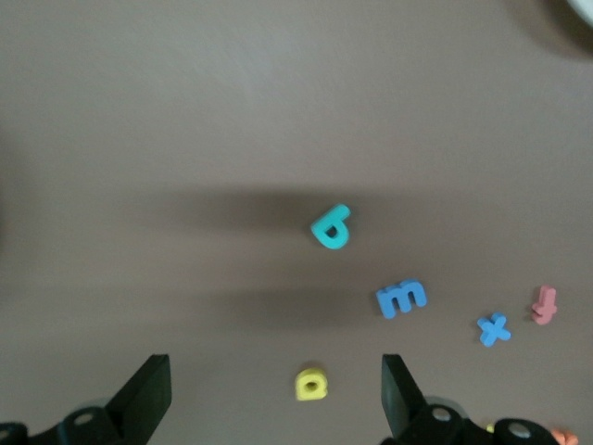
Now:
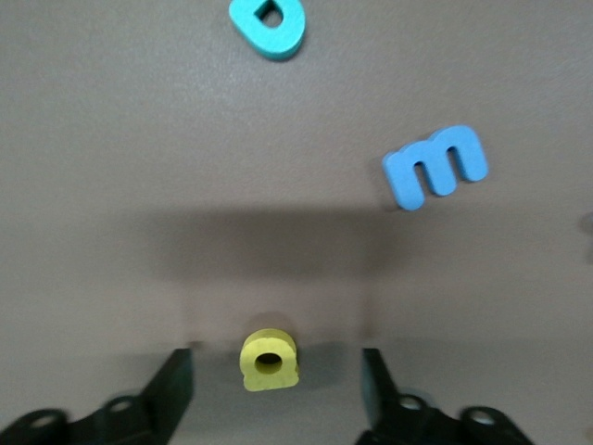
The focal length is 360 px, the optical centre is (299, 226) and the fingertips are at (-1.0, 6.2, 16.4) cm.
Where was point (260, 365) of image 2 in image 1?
[306, 387]
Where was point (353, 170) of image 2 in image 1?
[361, 296]
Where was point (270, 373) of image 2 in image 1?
[311, 391]
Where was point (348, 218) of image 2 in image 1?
[357, 319]
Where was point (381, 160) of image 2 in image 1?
[375, 294]
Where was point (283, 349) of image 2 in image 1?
[318, 380]
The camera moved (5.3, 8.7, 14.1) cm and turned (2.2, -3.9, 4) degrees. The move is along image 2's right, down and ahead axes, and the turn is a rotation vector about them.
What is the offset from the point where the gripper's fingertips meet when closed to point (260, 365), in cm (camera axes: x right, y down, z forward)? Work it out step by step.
Match in image 1: (306, 387)
Lens distortion: small
With the camera's turn undone = (306, 387) rotated by (-2.2, 3.9, -4) degrees = (343, 403)
Parallax in x = 343 − 260 = 83 px
Pixels from centre = 343 − 299 = 44 px
Depth = (focal length × move right − pixels from centre × move ahead) / parallax = (360 × 5.3 − 44 × 14.1) / 83 = (1908 − 620.4) / 83 = 1287.6 / 83 = 15.5 cm
Right of the camera = (x − centre x) × depth / focal length = (260 − 299) × 15.5 / 360 = -1.7 cm
Down from the camera = (y − centre y) × depth / focal length = (365 − 226) × 15.5 / 360 = 6.0 cm
From the fingertips = (right, down, depth) − fingertips = (-1.7, 6.0, 15.5) − (-1.0, 6.2, 16.4) = (-0.7, -0.2, -0.9) cm
Between the fingers? yes
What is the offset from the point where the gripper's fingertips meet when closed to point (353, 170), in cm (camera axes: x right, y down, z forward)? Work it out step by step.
Match in image 1: (361, 296)
Lens distortion: small
With the camera's turn undone = (361, 296) rotated by (-2.2, 3.9, -4) degrees = (393, 306)
Parallax in y = 306 − 170 = 136 px
Pixels from centre = 306 − 226 = 80 px
Depth = (focal length × move down − pixels from centre × move ahead) / parallax = (360 × 8.7 − 80 × 14.1) / 136 = (3132 − 1128) / 136 = 2004 / 136 = 14.7 cm
Right of the camera = (x − centre x) × depth / focal length = (353 − 299) × 14.7 / 360 = 2.2 cm
Down from the camera = (y − centre y) × depth / focal length = (170 − 226) × 14.7 / 360 = -2.3 cm
From the fingertips = (right, down, depth) − fingertips = (2.2, -2.3, 14.7) − (-1.0, 6.2, 16.4) = (3.2, -8.5, -1.7) cm
Between the fingers? no
